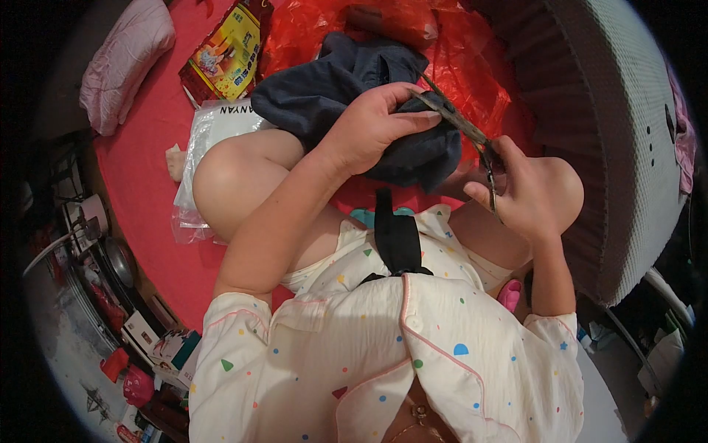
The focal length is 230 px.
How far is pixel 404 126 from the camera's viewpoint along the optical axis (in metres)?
0.199

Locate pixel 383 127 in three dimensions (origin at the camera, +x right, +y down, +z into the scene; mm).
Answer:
(18, -90, 197)

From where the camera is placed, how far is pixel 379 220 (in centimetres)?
33.7

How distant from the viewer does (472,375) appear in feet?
0.434

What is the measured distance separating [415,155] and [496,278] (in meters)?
0.305

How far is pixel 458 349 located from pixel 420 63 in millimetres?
680

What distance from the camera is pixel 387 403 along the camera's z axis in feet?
0.402

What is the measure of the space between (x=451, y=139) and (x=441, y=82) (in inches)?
20.67

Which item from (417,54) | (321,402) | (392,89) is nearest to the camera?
(321,402)

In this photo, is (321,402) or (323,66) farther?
(323,66)

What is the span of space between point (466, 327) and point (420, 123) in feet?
0.658

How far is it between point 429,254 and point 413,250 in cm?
2.7

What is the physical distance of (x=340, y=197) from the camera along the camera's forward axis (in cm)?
71.6

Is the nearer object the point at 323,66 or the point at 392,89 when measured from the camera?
the point at 392,89

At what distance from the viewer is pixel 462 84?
565 mm

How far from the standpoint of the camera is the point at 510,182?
22.4 centimetres

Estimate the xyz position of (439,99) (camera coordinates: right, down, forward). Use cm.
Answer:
(7.6, -12.4, 19.2)

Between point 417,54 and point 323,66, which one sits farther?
point 417,54

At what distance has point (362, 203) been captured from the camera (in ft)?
2.321

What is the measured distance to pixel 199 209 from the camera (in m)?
0.243

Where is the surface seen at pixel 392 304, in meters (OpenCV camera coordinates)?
(0.025, 0.070, 0.188)

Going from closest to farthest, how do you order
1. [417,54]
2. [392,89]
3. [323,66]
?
[392,89] → [323,66] → [417,54]

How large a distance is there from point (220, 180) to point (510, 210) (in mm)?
345
